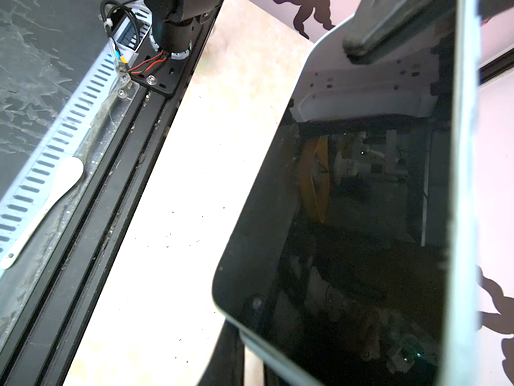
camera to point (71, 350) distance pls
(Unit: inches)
9.4 inches
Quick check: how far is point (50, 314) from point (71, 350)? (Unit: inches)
1.7 inches
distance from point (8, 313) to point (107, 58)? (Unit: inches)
13.0 inches
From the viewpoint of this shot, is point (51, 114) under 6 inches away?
No
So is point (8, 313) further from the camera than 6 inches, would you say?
Yes
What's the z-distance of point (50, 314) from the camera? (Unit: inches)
9.3 inches
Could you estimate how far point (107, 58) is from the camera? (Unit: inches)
12.9 inches
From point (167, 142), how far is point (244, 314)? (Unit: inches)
12.5 inches
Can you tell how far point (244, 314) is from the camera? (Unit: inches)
3.1 inches
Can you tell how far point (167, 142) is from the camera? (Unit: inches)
13.3 inches
